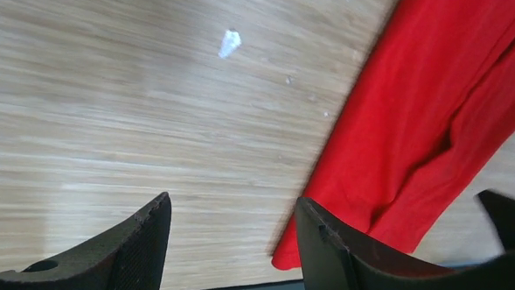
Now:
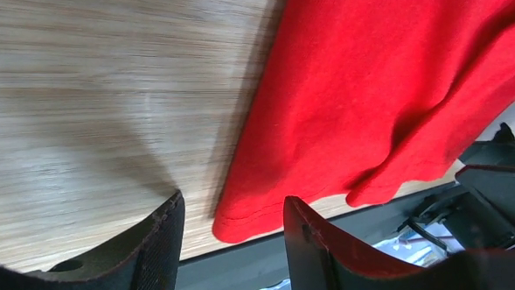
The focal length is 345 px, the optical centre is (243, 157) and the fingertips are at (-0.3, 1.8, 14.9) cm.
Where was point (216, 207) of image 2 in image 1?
[277, 244]
